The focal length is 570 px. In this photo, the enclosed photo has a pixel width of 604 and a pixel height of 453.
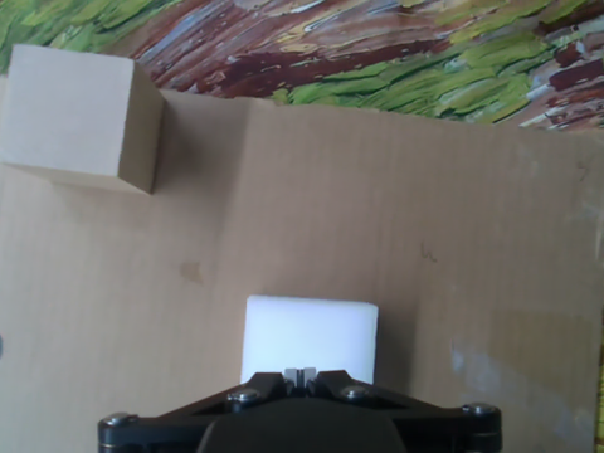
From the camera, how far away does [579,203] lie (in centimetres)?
33.1

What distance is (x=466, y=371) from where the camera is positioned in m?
0.324

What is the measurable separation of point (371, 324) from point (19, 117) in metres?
0.199

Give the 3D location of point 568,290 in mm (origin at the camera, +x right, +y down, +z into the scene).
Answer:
(154, 37, 327)

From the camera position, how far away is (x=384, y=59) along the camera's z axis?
339 mm

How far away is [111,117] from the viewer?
272mm

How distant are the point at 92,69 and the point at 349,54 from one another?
147 millimetres

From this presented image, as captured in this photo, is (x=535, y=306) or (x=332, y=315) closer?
(x=332, y=315)

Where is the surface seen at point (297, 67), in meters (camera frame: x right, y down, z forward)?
(-0.003, -0.095, 0.339)

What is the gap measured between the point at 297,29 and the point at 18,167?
0.568 feet

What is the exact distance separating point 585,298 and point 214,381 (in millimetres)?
218

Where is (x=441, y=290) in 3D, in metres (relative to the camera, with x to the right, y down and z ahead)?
(0.080, 0.037, 0.327)

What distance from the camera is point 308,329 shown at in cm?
29.2

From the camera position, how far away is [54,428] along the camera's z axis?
1.060ft

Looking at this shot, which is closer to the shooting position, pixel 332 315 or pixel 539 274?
pixel 332 315

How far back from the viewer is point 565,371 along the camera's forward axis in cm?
32.4

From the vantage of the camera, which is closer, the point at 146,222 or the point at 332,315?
the point at 332,315

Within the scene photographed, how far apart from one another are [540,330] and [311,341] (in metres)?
0.137

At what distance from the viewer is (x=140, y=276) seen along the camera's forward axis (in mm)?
328

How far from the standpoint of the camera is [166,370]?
0.324 m

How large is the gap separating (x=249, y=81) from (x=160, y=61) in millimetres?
54
